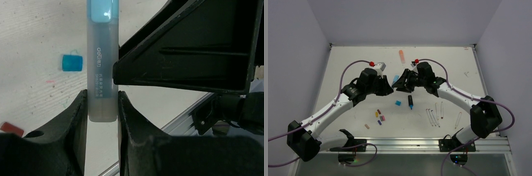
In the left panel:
please estimate depth for the loose blue cap @ (72, 62)
I need it in centimetres. No need to be exact. Don't use digits.
=> thirty-one centimetres
What width must the gripper clear to close on the loose blue cap @ (72, 62)? I need it in centimetres. No need to be exact. Don't use digits.
=> three centimetres
In the actual world, the loose blue cap @ (72, 62) is how far from the frosted highlighter @ (101, 90)? I need it in centimetres. No need to be exact. Don't use digits.
=> eighteen centimetres
